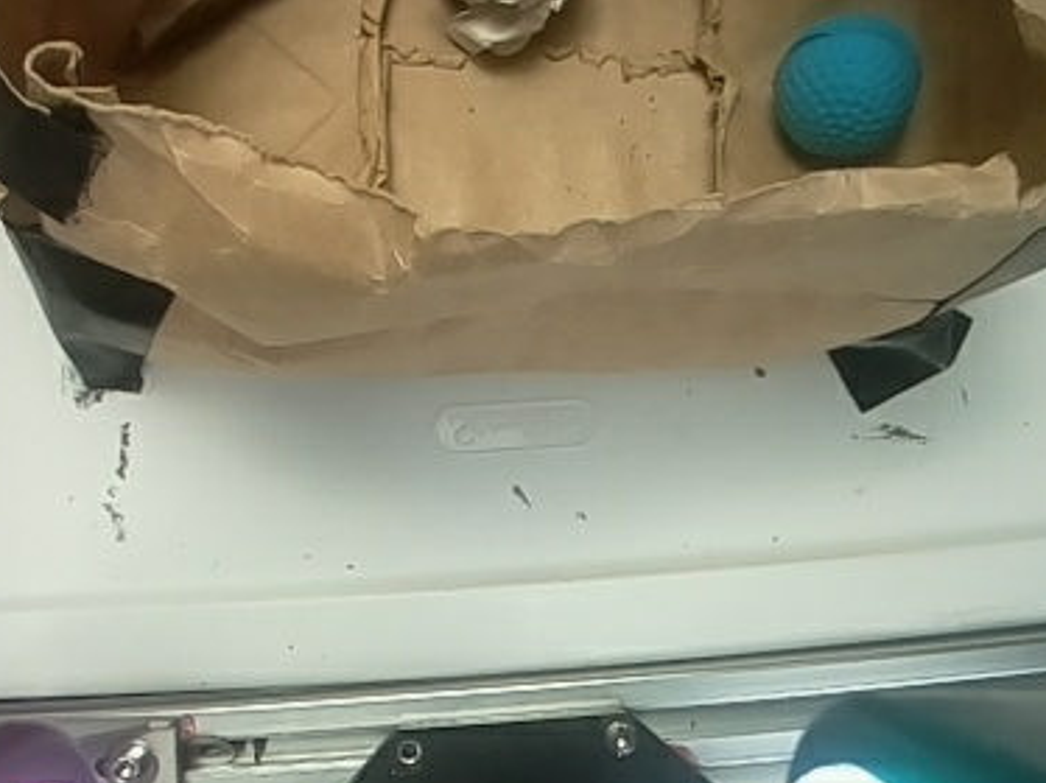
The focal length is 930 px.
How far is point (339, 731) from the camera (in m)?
0.266
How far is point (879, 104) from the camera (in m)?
0.249
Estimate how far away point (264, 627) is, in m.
0.267
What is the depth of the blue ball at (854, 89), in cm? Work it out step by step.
Physical size ≈ 3.9 cm
Opposite edges: (776, 89), (918, 89)
Size in pixels = 918 - 776 = 142 px
Distance = focal length × physical size / size in pixels = 930 × 3.9 / 142 = 25.5 cm
